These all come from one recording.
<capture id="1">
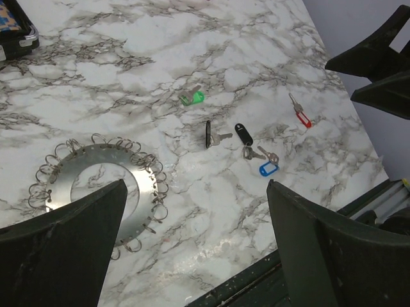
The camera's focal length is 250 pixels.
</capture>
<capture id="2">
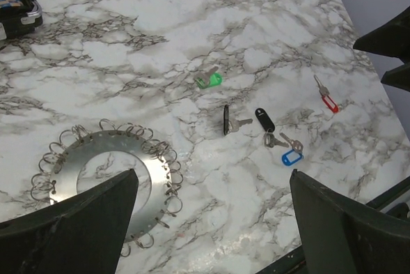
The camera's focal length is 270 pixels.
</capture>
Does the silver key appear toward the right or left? right
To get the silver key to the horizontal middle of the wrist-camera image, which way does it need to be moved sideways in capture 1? left
